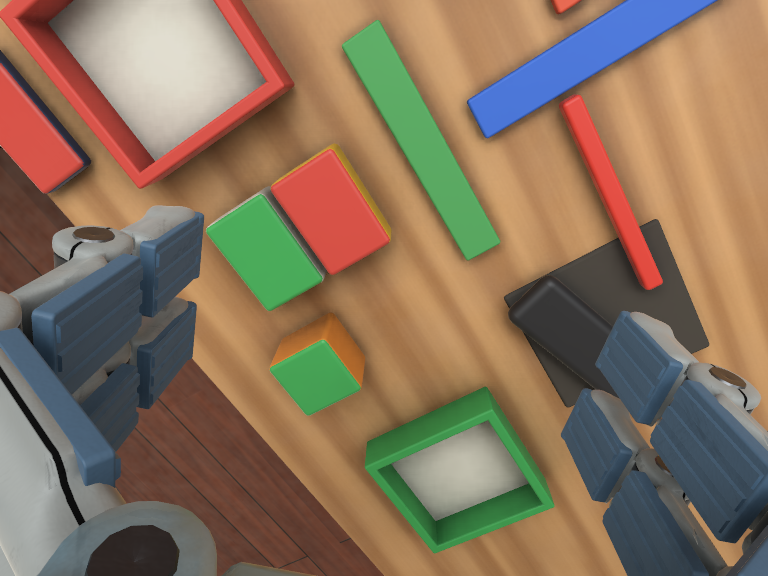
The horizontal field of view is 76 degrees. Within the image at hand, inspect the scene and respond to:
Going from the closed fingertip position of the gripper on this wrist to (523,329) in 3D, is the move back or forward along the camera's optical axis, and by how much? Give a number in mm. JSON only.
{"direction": "forward", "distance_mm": 248}

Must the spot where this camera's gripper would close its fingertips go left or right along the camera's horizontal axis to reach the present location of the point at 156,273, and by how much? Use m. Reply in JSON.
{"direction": "left", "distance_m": 0.057}

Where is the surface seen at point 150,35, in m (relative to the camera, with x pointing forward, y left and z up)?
(0.330, 0.157, 0.170)

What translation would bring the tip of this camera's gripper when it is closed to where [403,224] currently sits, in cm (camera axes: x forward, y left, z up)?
(23.5, -1.1, 6.3)

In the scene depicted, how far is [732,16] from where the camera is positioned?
0.320 metres

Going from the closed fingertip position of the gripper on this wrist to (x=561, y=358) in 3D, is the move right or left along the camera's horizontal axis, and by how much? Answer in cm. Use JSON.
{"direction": "right", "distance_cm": 14.2}

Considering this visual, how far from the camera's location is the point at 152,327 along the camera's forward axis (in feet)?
0.420

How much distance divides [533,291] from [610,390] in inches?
4.52

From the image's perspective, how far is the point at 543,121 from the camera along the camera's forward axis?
34.9 cm

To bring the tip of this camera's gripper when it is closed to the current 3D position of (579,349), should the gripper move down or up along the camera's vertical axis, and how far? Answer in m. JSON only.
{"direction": "down", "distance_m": 0.036}

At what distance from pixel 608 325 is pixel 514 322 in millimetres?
75

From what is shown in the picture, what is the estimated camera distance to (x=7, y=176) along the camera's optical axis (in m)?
1.145

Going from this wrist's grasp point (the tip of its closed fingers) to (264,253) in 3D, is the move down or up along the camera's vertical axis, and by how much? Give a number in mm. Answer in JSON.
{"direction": "up", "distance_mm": 39}

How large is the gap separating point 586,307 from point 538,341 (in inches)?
1.80

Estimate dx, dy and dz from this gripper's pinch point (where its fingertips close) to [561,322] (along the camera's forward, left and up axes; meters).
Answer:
(0.242, -0.136, -0.014)

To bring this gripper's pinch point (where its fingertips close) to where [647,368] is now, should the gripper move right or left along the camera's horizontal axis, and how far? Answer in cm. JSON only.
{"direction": "right", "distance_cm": 6.3}

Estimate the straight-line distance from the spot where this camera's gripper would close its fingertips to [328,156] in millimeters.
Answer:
218

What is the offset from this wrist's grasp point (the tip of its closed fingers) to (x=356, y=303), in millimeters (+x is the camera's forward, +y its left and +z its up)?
(265, 27, 1)

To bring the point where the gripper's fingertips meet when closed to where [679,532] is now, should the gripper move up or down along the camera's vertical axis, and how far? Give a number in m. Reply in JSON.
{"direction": "down", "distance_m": 0.040}

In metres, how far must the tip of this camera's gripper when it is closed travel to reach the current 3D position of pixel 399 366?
0.294
